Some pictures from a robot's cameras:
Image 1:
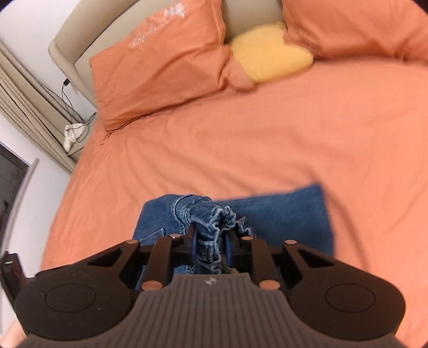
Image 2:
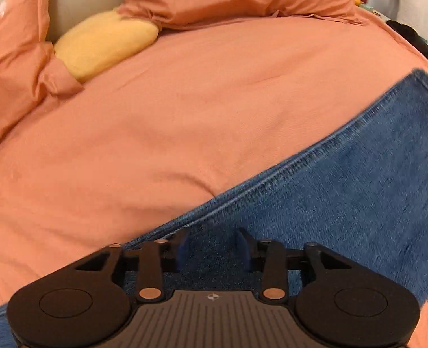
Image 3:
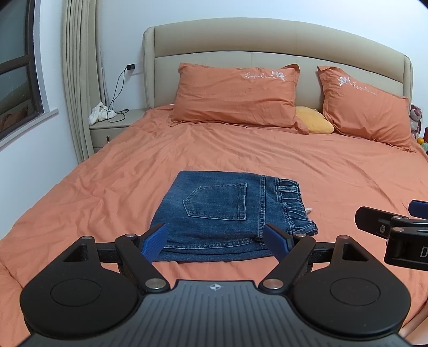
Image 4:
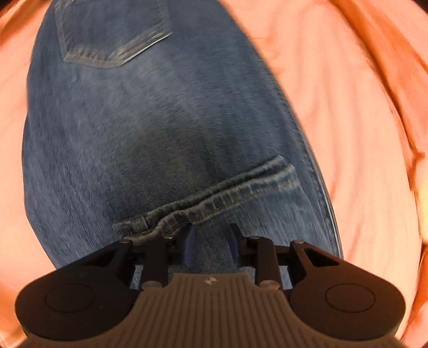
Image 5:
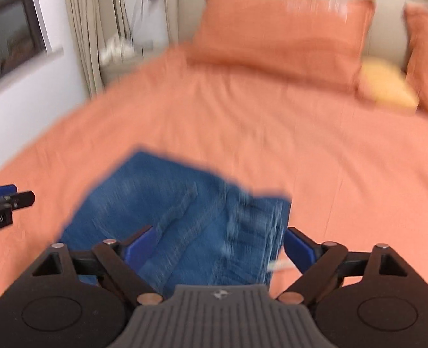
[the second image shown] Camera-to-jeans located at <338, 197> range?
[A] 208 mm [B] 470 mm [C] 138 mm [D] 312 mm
C
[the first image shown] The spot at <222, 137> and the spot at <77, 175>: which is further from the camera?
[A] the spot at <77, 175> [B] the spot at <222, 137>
A
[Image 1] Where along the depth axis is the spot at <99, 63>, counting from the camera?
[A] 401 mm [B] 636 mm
B
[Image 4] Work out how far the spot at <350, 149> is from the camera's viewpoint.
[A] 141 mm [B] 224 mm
B
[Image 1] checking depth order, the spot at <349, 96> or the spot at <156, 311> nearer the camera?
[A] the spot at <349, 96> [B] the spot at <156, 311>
B
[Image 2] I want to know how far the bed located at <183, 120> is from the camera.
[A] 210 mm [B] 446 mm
A
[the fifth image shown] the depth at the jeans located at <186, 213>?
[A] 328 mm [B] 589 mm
A
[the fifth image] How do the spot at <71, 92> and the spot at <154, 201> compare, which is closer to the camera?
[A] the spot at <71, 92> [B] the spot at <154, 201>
B
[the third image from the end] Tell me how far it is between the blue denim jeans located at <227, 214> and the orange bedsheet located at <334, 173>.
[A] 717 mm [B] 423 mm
B
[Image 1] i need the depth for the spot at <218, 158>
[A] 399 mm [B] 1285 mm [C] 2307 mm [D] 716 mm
A
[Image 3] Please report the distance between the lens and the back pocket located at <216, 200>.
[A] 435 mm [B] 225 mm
A
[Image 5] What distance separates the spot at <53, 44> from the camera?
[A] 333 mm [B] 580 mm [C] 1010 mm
C
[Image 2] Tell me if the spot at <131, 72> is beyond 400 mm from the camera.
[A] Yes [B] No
B
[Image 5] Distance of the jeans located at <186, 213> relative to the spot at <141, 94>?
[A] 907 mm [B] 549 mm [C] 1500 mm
B
